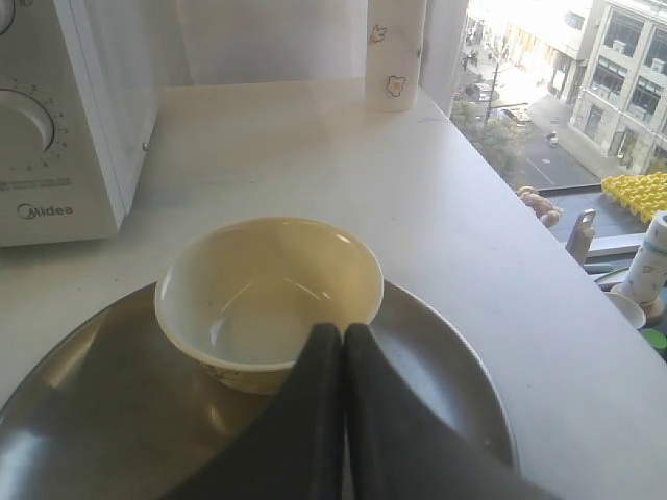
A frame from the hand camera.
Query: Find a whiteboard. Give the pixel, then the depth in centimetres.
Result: This photo doesn't show any whiteboard.
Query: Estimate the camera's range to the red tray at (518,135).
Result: I can't answer that: there isn't a red tray in the photo.
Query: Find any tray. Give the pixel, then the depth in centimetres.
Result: (437,364), 31.1 centimetres
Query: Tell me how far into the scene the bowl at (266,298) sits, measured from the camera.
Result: Close to 34.8 centimetres.
